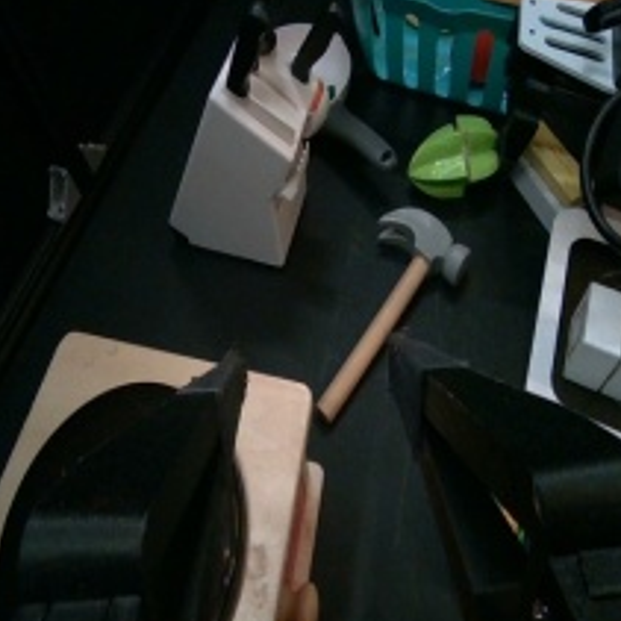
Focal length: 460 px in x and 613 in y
Looking through the camera, the surface at (x=113, y=563) is about 6.9 centimetres away.
The estimated depth of the wooden board at pixel (x=69, y=378) from the camera is 21.6 centimetres.
Of the two, the surface at (x=125, y=219) and the toy hammer at pixel (x=392, y=301), the farther is the surface at (x=125, y=219).
